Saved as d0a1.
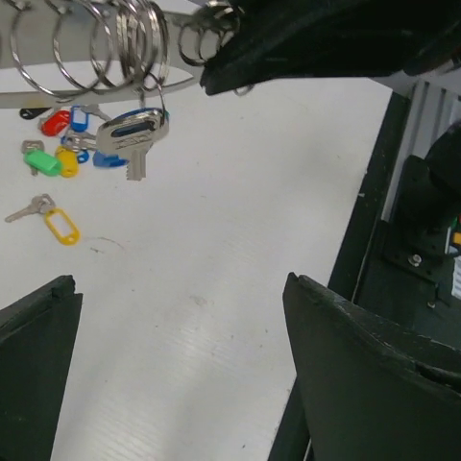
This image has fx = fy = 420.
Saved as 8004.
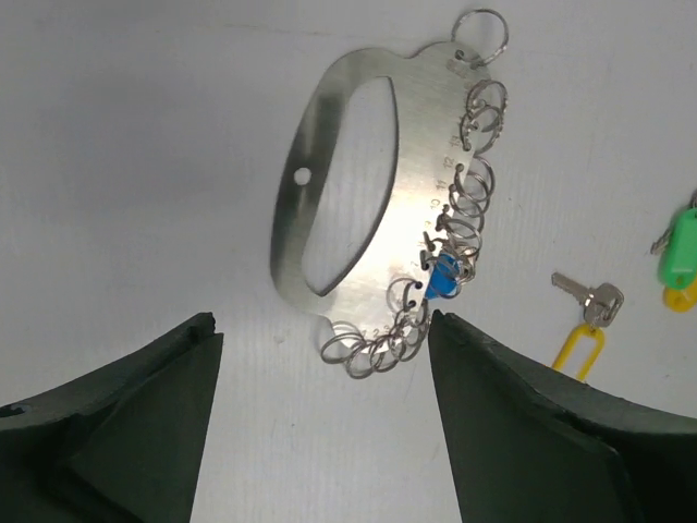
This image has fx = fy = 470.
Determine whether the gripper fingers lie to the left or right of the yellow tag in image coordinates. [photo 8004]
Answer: left
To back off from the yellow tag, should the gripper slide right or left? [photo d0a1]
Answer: right
